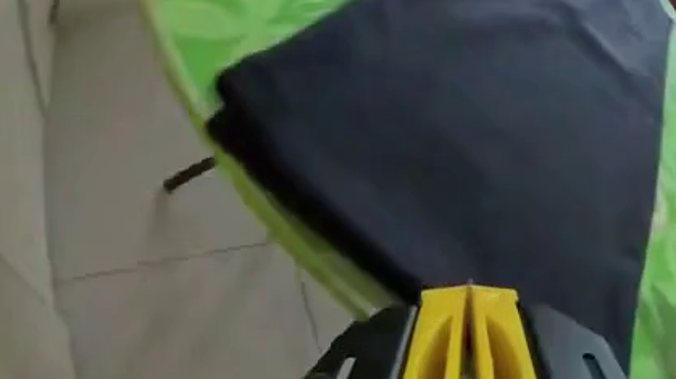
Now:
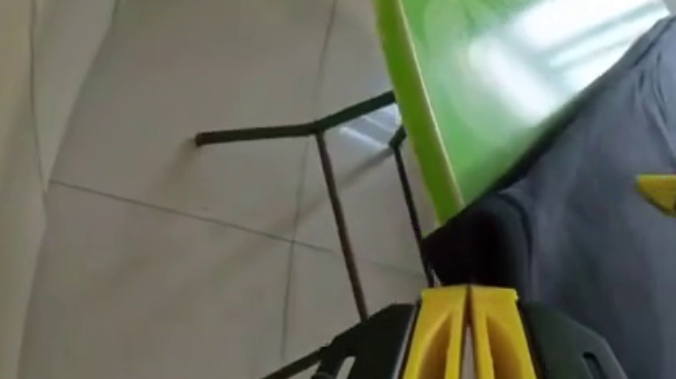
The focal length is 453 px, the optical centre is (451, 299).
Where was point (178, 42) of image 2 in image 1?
[115, 113]
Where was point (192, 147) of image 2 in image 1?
[165, 195]
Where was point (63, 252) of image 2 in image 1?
[93, 336]
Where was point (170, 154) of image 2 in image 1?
[147, 210]
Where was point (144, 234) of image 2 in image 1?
[155, 291]
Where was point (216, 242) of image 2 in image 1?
[220, 271]
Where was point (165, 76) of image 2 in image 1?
[117, 148]
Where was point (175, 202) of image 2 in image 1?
[170, 252]
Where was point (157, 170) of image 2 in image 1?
[143, 232]
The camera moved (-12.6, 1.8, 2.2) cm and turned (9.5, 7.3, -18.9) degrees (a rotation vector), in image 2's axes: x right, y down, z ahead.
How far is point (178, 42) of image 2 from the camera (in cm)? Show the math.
Same point in image 1: (115, 113)
Lens distortion: too large to triangulate
Depth by eye ≈ 81.2 cm
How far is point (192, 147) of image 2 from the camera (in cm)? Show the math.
Same point in image 1: (165, 195)
Lens distortion: too large to triangulate
Depth by eye ≈ 84.3 cm
